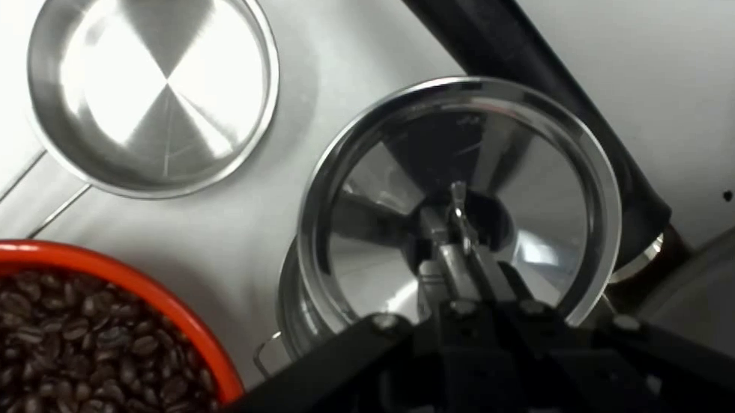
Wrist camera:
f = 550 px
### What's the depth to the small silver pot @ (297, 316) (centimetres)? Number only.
21.1

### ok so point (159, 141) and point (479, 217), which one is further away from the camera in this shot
point (159, 141)

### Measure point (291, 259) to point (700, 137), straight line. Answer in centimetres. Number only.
19.5

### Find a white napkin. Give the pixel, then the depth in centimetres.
no white napkin visible

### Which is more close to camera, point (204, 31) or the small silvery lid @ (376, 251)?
small silvery lid @ (376, 251)

